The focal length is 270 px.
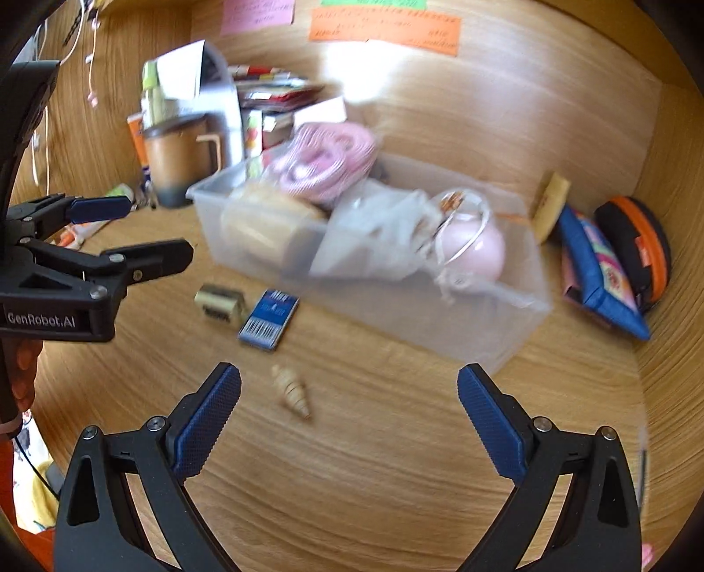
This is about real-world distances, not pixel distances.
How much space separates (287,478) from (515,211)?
274mm

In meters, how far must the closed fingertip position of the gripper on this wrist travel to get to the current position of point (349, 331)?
0.061

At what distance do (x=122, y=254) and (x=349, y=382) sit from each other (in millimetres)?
143

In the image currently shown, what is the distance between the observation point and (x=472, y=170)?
1.067ft

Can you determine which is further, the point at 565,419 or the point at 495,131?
the point at 495,131

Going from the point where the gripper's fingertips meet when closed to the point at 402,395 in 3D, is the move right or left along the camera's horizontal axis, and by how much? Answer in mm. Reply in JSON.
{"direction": "right", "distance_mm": 33}

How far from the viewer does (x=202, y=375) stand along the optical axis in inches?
6.02

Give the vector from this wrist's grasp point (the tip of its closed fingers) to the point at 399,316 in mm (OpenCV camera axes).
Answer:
(32, -21, 42)

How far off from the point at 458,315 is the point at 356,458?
9.8cm

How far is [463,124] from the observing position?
11.35 inches

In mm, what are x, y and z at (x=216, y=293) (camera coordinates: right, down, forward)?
(-90, 1, 173)

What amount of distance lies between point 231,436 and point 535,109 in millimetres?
457

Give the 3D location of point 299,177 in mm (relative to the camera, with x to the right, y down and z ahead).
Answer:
(-36, -88, 192)

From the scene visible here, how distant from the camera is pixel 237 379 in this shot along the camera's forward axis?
0.331ft

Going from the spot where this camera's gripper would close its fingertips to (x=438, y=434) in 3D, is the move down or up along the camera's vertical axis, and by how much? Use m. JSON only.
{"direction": "down", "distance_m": 0.048}

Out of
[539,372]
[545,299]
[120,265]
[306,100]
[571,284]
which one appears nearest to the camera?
[120,265]

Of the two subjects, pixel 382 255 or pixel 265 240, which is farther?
pixel 265 240

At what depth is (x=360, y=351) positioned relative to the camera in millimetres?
178

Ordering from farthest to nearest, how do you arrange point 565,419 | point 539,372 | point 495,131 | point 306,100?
point 306,100
point 495,131
point 539,372
point 565,419

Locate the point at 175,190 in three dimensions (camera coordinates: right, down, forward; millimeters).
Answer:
(-218, -129, 278)

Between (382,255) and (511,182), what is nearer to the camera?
(382,255)

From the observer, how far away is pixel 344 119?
277 millimetres

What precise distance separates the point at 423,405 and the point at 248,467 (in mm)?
109

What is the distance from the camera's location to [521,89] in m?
0.219

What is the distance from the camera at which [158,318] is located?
0.588 feet

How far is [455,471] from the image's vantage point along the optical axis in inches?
4.81

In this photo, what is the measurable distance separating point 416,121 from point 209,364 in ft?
1.212
